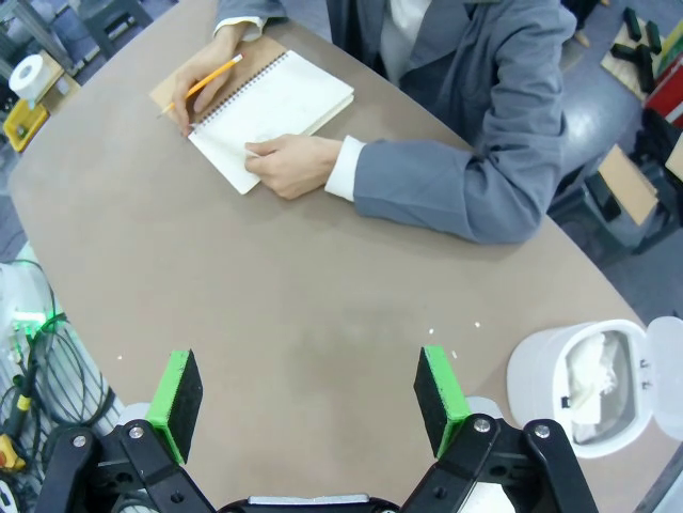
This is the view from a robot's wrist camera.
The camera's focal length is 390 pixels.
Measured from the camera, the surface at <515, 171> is 15.8 in away.
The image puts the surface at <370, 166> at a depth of 16.8 in.
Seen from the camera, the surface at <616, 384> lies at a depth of 12.2 in.
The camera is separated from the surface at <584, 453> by 11.5 in.
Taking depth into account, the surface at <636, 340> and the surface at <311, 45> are 23.7 in apart.
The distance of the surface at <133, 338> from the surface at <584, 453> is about 22.0 in.
